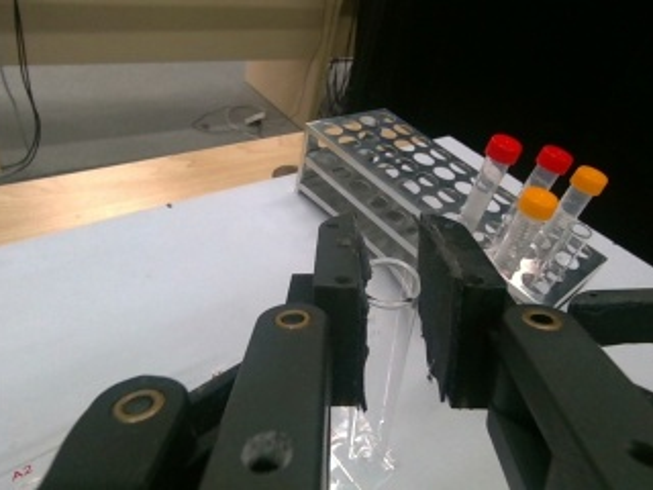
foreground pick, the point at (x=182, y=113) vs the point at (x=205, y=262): the point at (x=205, y=262)
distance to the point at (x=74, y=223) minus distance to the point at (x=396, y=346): 25.3 cm
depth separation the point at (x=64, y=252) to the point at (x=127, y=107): 162.0 cm
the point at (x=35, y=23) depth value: 119.4 cm
